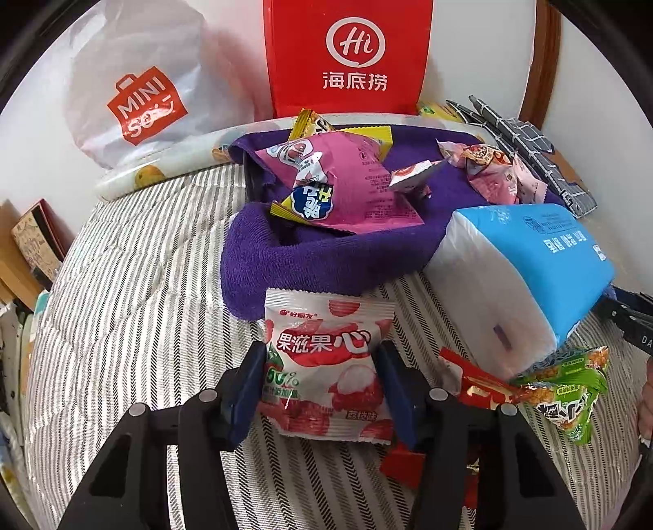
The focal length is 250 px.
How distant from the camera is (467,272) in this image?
0.381 ft

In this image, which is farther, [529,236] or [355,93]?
[355,93]

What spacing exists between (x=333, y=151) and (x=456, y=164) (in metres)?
0.23

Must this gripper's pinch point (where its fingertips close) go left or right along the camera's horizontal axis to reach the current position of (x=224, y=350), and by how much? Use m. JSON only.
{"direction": "left", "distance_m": 0.053}

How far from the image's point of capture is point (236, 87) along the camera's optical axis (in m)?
0.24

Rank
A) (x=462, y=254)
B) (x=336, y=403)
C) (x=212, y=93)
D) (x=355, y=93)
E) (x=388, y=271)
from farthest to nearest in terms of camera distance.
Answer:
(x=355, y=93) → (x=212, y=93) → (x=388, y=271) → (x=462, y=254) → (x=336, y=403)

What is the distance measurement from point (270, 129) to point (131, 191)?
0.19 meters

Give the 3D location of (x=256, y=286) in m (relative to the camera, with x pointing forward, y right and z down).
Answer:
(0.123, -0.033, 0.001)

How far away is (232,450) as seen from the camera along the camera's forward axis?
0.205 feet

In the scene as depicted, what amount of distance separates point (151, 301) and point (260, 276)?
0.09m

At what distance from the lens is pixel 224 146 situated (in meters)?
0.24

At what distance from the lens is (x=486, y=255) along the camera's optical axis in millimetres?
101

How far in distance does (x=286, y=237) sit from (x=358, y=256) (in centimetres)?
4.7

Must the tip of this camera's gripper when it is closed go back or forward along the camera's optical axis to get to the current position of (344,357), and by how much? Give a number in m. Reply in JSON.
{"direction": "back", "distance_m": 0.033}

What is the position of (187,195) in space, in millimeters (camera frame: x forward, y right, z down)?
(226, -143, -93)

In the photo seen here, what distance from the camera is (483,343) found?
0.360ft

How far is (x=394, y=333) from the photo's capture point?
0.13 meters

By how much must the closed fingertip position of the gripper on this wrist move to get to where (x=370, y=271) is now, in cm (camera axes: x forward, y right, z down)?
(0.4, 2.6, -4.1)

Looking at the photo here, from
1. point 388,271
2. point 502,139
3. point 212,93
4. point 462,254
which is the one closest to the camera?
point 462,254

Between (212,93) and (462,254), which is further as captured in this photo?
(212,93)

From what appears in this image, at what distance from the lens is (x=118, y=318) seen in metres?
0.13

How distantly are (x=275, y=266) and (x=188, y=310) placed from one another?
69mm

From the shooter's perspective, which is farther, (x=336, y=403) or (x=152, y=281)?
(x=152, y=281)

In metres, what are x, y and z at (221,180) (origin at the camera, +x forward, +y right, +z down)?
(0.243, -0.111, -0.114)

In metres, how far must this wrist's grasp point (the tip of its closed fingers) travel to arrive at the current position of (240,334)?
0.04

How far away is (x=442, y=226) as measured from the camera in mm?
131

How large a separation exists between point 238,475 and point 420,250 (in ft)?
0.50
